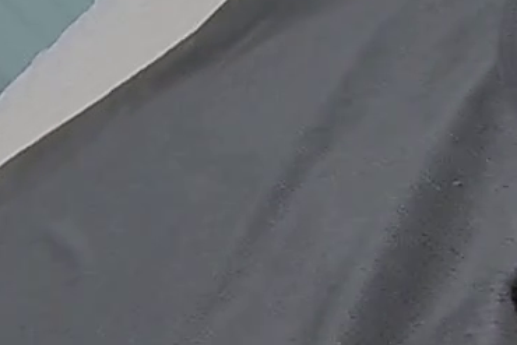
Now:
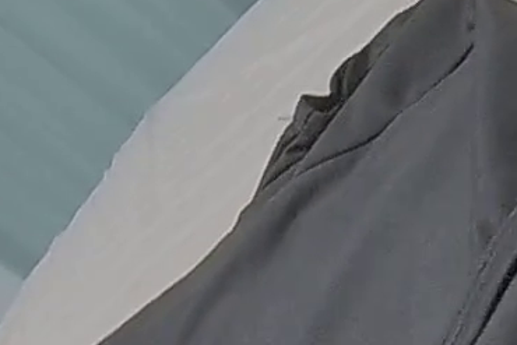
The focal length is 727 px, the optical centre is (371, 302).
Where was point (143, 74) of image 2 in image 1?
out of view
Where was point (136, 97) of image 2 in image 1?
out of view
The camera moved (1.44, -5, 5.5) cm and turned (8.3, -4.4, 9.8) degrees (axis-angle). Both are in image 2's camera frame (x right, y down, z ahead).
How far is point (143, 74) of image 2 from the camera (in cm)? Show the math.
Same point in image 1: out of view, so can't triangulate
Estimated depth ≈ 191.1 cm
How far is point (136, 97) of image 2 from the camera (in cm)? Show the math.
Same point in image 1: out of view, so can't triangulate
Estimated depth ≈ 196.8 cm
